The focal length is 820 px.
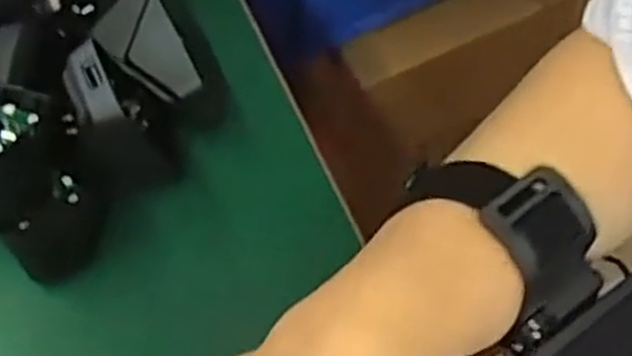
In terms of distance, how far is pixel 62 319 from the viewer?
322 mm

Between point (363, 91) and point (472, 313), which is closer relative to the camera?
point (472, 313)

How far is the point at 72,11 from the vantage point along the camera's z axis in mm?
381

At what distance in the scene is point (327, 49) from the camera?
752 millimetres

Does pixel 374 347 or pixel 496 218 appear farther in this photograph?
pixel 496 218

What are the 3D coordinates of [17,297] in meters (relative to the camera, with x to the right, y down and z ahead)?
(-0.121, 0.048, 0.322)

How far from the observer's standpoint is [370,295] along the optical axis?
10.46 inches

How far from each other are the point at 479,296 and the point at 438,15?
0.559m

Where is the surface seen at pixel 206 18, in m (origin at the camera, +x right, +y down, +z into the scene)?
(-0.054, -0.078, 0.397)

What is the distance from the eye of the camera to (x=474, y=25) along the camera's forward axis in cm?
77.8

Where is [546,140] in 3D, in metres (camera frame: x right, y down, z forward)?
(0.088, -0.014, 0.320)

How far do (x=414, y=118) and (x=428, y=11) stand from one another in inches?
4.19

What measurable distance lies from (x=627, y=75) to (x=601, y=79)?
2.0 cm

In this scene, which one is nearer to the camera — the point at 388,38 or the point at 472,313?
the point at 472,313

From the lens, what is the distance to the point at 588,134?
1.029ft

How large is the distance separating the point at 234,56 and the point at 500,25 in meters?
0.438

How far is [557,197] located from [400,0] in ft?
1.713

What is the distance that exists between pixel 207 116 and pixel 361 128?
0.415 meters

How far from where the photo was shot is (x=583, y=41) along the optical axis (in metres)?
0.317

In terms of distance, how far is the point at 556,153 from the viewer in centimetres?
31.9

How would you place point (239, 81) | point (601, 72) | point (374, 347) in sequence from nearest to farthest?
point (374, 347)
point (601, 72)
point (239, 81)

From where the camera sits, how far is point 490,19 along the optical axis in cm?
78.0

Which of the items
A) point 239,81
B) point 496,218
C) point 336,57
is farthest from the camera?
point 336,57
